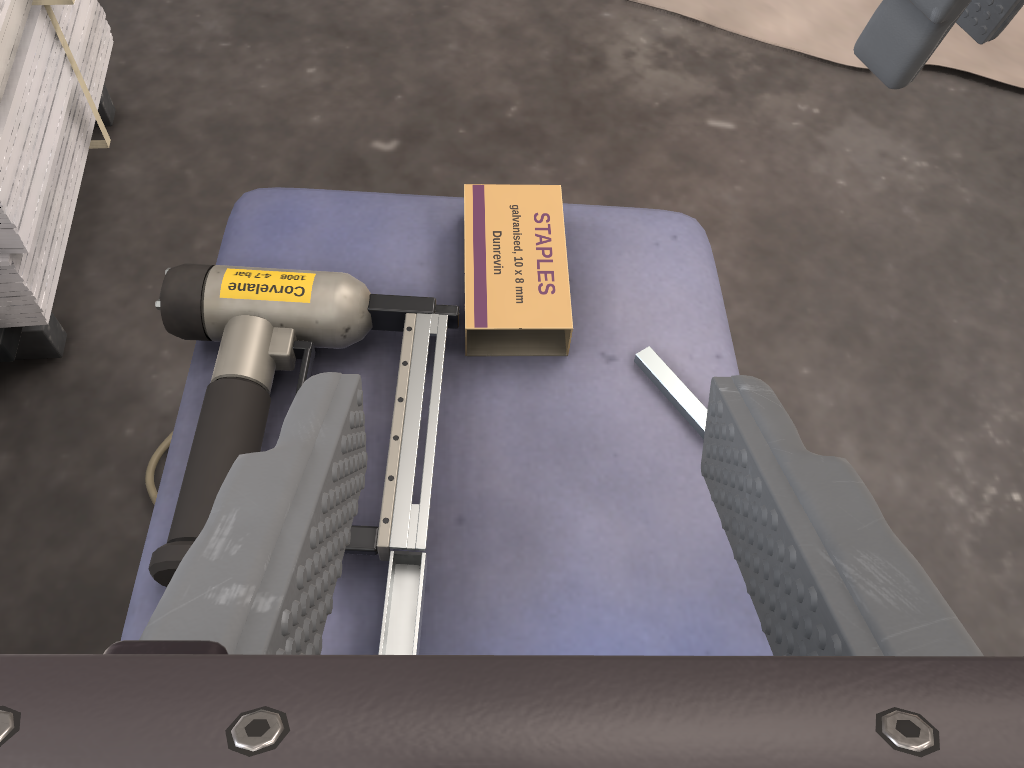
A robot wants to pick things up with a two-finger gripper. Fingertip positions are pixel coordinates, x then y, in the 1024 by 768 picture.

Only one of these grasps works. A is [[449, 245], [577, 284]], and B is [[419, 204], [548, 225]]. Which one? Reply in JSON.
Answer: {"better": "A", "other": "finger_hits_object"}

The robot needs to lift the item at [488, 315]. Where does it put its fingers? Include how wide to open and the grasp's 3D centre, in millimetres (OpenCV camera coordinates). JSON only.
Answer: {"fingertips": [[447, 276], [578, 276]], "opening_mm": 85, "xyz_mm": [1, -70, 572]}

